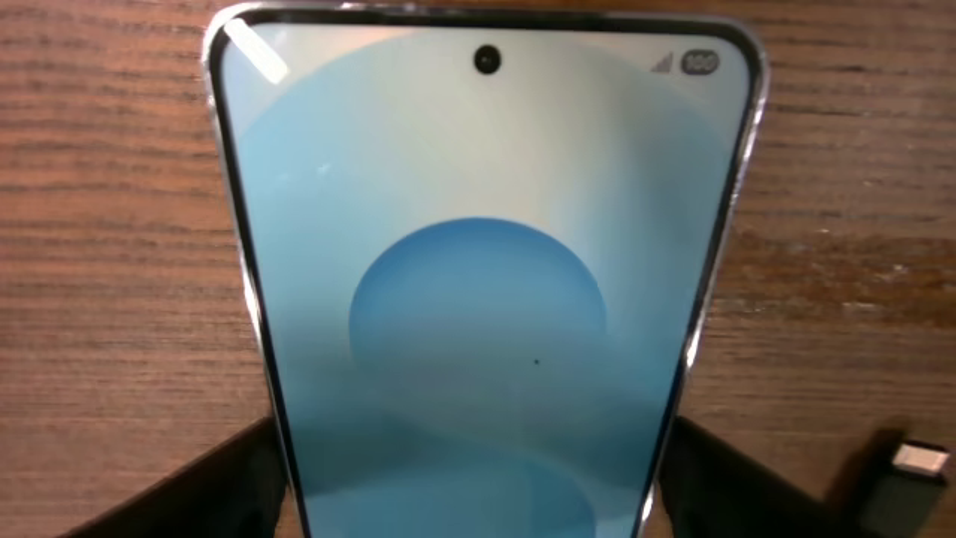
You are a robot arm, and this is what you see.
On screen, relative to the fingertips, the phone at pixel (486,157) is higher.
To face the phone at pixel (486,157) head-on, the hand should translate 0.1 in to the right and 2.3 in up.
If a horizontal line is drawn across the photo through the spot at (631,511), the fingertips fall above it.
